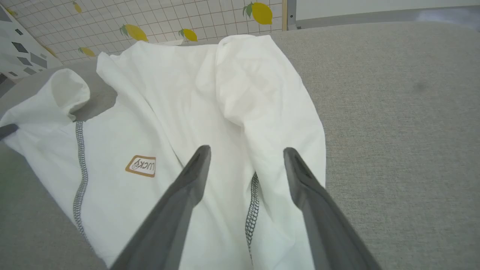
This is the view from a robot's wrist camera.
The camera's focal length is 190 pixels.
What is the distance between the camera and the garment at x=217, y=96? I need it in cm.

21.7 centimetres

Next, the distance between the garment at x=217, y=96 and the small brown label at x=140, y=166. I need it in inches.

4.7 inches

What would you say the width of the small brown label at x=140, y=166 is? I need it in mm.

21 millimetres

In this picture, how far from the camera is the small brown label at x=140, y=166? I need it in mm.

207 millimetres

